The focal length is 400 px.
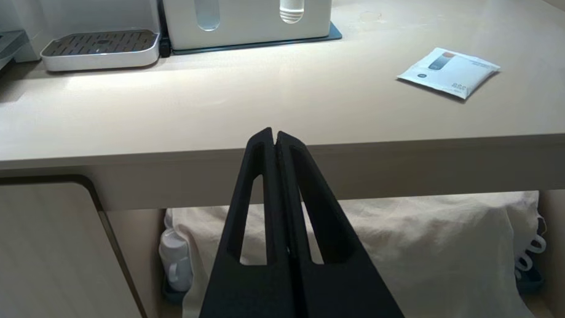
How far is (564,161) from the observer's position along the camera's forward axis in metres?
0.533

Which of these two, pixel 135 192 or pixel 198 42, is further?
pixel 198 42

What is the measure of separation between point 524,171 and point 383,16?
0.408 m

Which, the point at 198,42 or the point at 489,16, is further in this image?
the point at 489,16

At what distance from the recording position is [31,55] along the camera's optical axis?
64.0 cm

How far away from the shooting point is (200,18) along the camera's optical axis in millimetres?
653

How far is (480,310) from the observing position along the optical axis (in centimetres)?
83.1

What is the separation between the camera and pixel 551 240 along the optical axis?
0.858m

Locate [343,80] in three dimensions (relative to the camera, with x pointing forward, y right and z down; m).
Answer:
(0.602, 0.087, -0.116)

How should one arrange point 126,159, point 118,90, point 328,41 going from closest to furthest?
point 126,159, point 118,90, point 328,41

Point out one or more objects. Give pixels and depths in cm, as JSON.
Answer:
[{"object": "cloth", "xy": [433, 267], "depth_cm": 81.4}, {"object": "counter", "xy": [240, 113], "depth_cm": 53.1}]

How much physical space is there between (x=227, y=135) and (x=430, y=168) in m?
0.256

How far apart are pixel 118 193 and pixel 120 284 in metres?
0.199

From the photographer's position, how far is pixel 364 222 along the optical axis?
80.6cm

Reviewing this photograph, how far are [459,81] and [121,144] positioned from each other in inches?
18.37

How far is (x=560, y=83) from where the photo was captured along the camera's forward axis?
596 mm

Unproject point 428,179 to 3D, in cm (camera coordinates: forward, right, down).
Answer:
(53.2, 18.4, 2.7)

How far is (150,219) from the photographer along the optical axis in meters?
0.755
